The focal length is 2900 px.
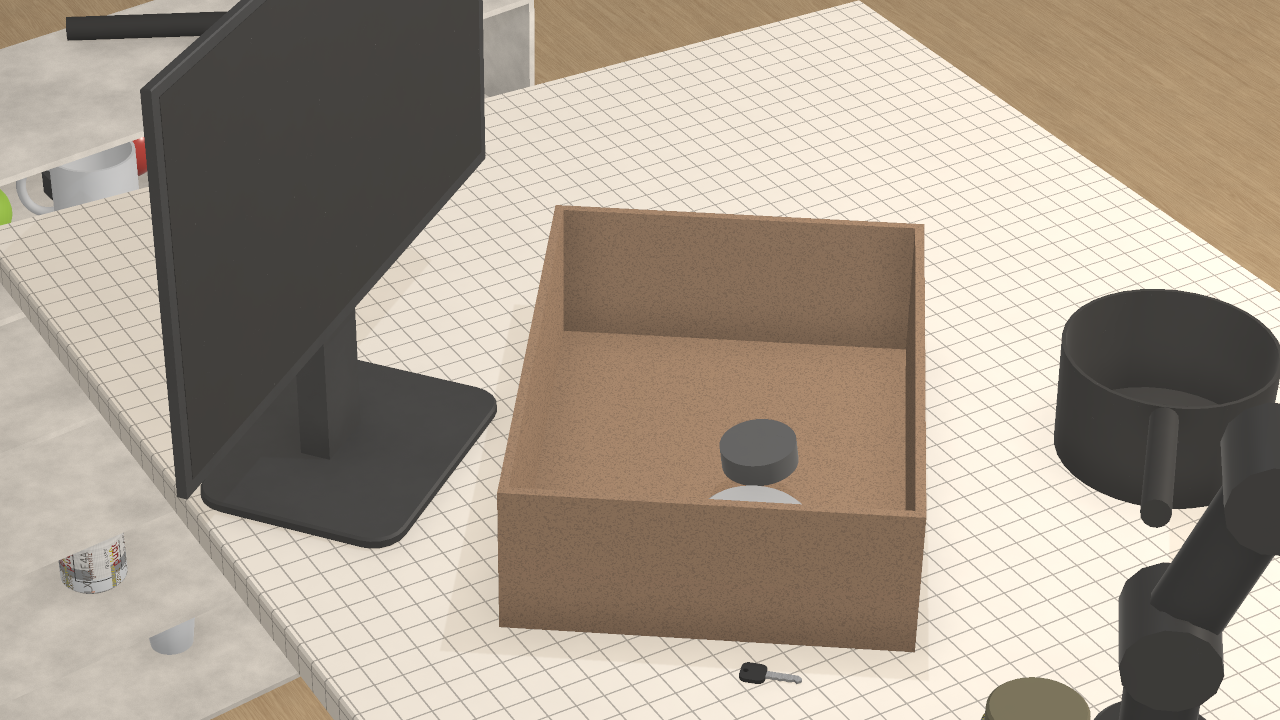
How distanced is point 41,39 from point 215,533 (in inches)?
38.93

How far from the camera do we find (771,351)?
2397 mm

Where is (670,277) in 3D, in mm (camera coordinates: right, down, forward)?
(25, -68, 2382)

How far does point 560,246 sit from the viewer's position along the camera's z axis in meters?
2.344

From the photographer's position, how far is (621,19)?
474.7 centimetres

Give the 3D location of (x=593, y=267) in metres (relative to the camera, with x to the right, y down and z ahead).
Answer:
(-0.038, -0.076, 2.383)

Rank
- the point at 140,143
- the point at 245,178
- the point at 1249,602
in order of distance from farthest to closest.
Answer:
the point at 140,143, the point at 1249,602, the point at 245,178

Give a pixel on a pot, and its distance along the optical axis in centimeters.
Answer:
(1158, 368), 234.9 centimeters

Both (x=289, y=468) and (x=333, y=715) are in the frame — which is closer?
(x=333, y=715)

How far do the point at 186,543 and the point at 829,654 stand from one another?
4.518 feet

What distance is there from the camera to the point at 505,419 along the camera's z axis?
2.315 meters

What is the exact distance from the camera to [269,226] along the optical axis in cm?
203.0

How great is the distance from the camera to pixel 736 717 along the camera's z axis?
2.015 metres

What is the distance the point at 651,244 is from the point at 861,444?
24.4cm

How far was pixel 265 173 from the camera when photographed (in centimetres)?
200.5

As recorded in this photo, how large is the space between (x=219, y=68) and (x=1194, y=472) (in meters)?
0.811

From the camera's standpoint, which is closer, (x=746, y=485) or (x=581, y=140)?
(x=746, y=485)

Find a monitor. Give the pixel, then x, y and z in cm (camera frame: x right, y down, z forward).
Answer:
[295,240], at (-24.7, -8.6, 207.6)

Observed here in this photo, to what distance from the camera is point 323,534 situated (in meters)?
2.176
